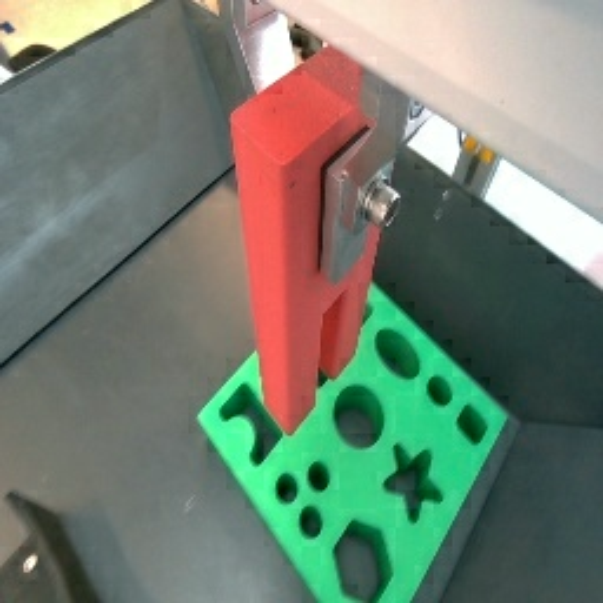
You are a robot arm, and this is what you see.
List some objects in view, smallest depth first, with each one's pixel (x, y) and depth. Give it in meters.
black plastic bracket: [45, 568]; 0.314 m
green shape sorting board: [389, 453]; 0.363 m

